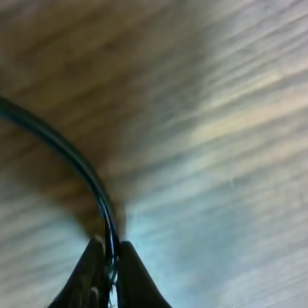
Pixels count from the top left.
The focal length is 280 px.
Query: Estimate the camera's range to pixel [96, 285].
Result: Roughly 6.4 centimetres
Query: Along the viewing direction, how far away is pixel [81, 130]?
Result: Roughly 8.2 centimetres
Query: How far is pixel [281, 202] from where the picture was taken?
Result: Roughly 11.3 centimetres
